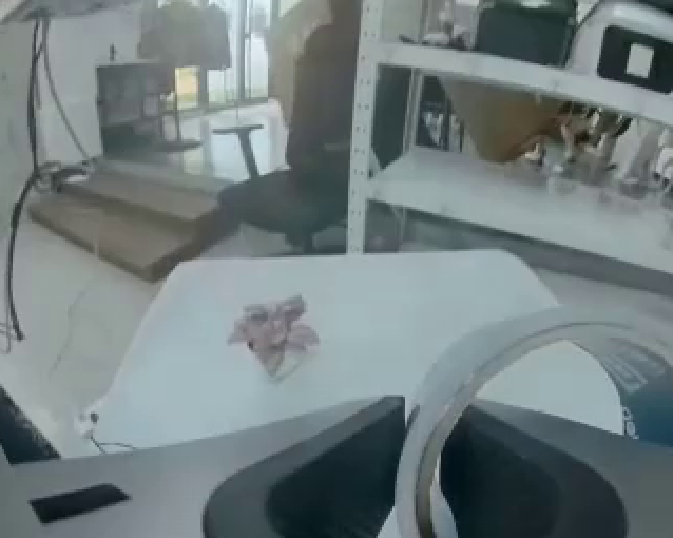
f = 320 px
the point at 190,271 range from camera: 52.4 cm
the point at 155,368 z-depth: 37.6 cm
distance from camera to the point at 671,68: 42.0 cm
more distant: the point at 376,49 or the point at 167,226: The point at 167,226
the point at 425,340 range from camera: 39.9 cm
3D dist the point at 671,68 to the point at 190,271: 116.2 cm
